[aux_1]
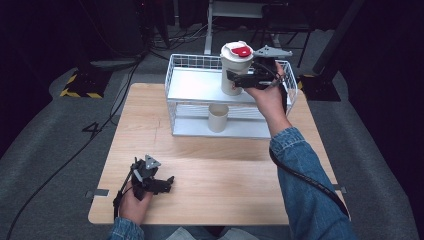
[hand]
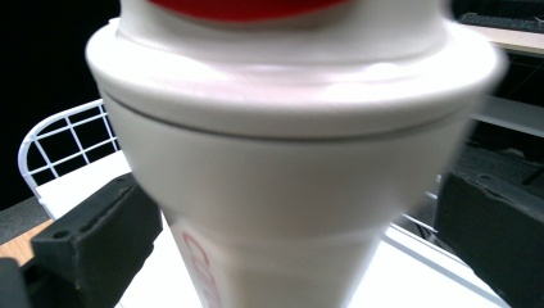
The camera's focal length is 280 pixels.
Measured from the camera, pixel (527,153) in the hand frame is 66.9 inches away.
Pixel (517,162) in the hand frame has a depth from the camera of 64.7 inches.
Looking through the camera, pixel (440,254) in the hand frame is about 7.4 inches away.
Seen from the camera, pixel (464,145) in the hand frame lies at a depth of 68.4 inches.
